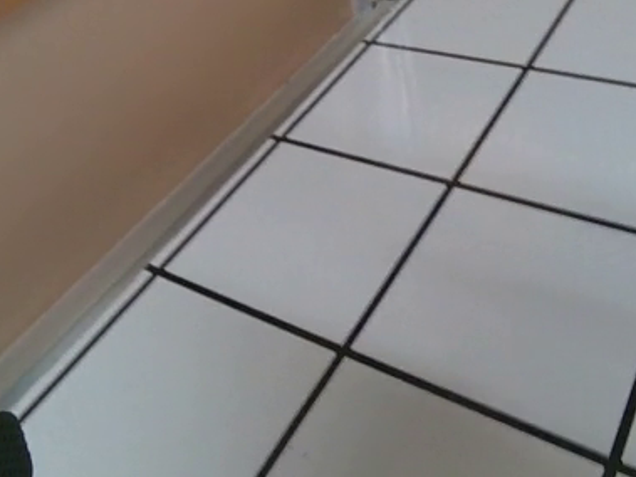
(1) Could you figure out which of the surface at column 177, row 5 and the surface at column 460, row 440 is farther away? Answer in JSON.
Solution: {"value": "surface at column 177, row 5"}
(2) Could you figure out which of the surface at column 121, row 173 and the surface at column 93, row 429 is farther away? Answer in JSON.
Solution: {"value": "surface at column 121, row 173"}
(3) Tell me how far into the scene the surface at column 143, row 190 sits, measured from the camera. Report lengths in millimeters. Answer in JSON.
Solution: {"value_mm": 362}
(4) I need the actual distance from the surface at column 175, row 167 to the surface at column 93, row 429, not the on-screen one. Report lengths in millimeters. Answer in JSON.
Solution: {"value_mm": 166}
